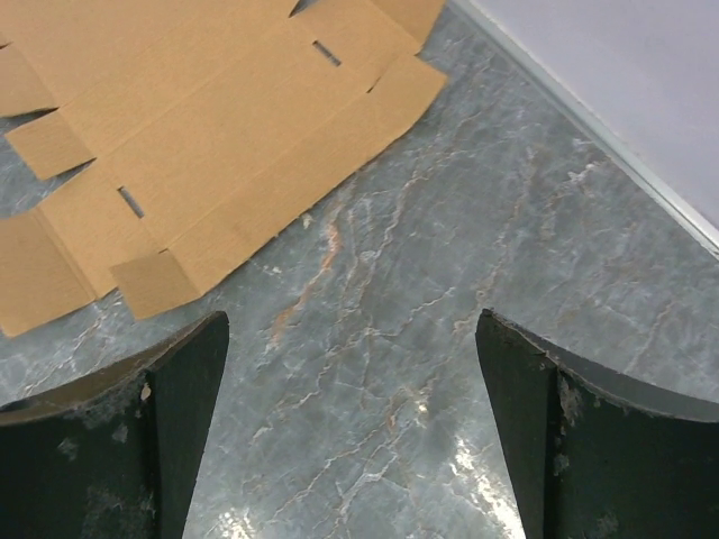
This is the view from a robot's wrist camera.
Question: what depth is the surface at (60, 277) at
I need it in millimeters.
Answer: 280 mm, roughly.

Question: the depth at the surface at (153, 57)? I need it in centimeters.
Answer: 33.2 cm, roughly.

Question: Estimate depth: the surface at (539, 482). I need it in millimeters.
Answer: It's about 102 mm away.

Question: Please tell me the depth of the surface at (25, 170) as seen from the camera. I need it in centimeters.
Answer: Its depth is about 31.3 cm.

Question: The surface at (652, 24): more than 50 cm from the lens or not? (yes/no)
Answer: No

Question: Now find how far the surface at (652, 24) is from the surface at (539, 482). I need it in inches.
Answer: Estimated: 10.8 in.

